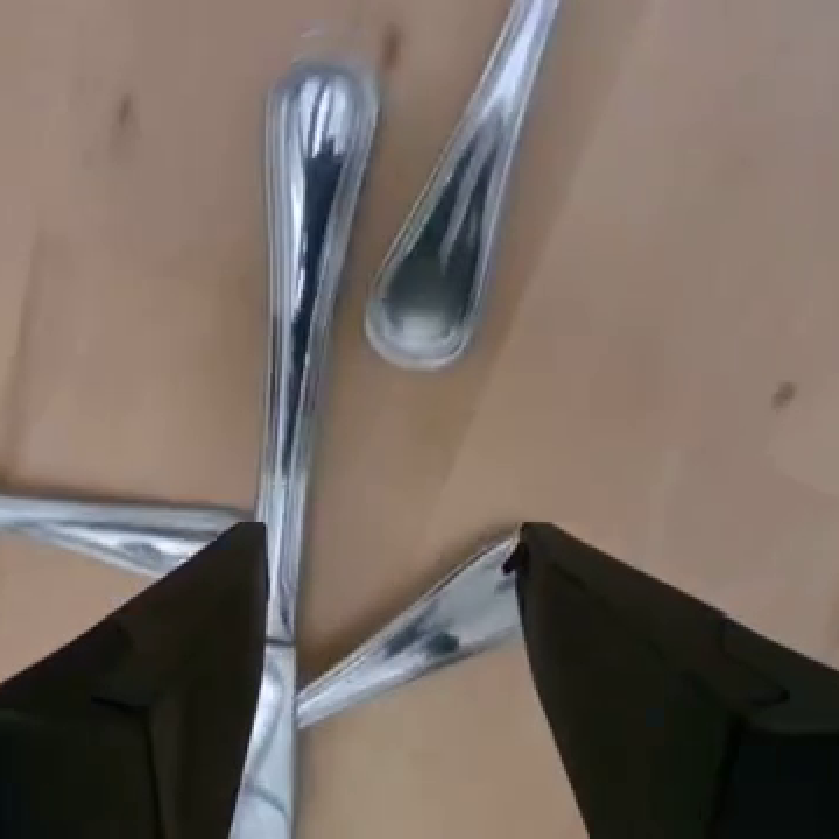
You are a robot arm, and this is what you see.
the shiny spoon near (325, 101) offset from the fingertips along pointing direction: 2.0in
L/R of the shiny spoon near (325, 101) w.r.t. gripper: left
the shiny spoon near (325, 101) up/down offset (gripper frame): 2.5in up
